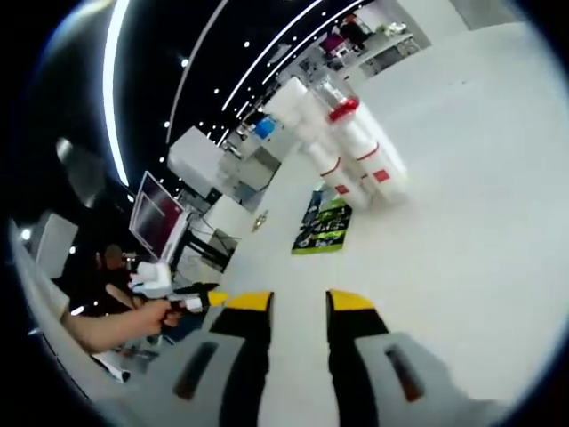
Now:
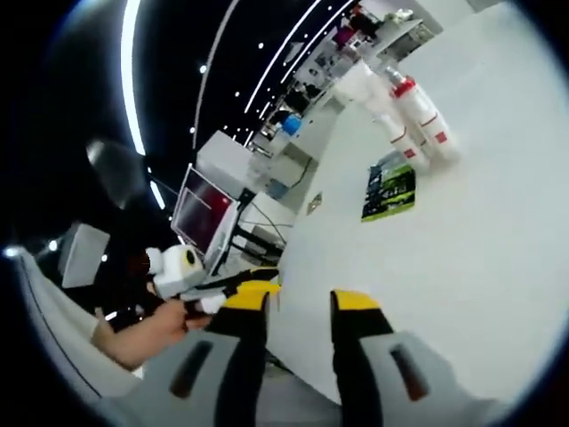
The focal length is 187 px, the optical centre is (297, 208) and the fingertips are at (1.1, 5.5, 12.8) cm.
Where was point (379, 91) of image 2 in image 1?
[311, 114]
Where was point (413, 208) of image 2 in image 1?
[341, 250]
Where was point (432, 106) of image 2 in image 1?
[376, 136]
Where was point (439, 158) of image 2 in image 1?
[380, 197]
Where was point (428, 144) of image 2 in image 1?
[369, 179]
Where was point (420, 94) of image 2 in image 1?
[359, 122]
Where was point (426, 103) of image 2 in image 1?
[365, 133]
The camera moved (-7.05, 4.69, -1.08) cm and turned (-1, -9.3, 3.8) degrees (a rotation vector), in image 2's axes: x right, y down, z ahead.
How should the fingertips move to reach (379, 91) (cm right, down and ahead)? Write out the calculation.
In image 1: (311, 114)
Lens distortion: too large to triangulate
Estimated depth ≈ 19.9 cm
Right of the camera ≈ 11.1 cm
Down from the camera ≈ -16.0 cm
Offset = (right, down, depth) − fingertips = (11.1, -16.0, 19.9) − (1.1, 5.5, 12.8) = (10.0, -21.5, 7.1) cm
If I closed now, would that point be between the fingertips? no
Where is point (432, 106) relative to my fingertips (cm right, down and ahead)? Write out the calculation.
In image 1: (376, 136)
Lens distortion: too large to triangulate
Estimated depth ≈ 16.4 cm
Right of the camera ≈ 17.2 cm
Down from the camera ≈ -13.1 cm
Offset = (right, down, depth) − fingertips = (17.2, -13.1, 16.4) − (1.1, 5.5, 12.8) = (16.1, -18.6, 3.6) cm
If I closed now, would that point be between the fingertips? no
